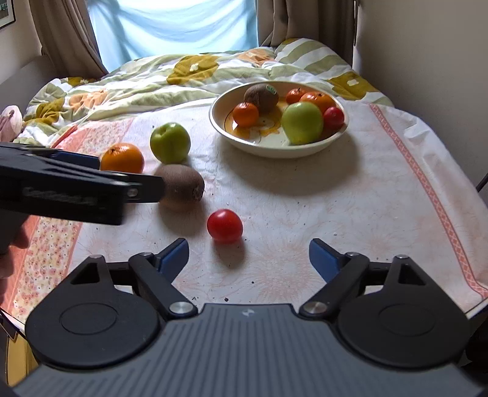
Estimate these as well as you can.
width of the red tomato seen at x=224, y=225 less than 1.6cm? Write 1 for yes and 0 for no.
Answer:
0
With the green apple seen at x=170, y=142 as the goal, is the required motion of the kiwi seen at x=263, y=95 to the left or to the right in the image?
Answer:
Left.
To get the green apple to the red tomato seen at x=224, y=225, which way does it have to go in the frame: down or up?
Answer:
Down.
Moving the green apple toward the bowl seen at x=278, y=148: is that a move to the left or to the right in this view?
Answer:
Right.
